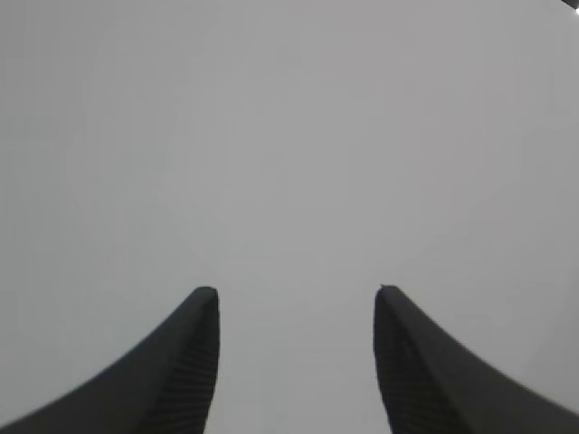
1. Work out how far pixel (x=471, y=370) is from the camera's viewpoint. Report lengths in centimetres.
7.8 cm
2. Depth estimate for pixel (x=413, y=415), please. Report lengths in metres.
0.088 m
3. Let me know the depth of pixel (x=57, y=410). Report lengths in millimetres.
67 mm
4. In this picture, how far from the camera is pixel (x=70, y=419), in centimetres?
6.3 cm
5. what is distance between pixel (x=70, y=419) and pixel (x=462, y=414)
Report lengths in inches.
2.2 in
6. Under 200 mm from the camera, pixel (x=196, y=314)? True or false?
True
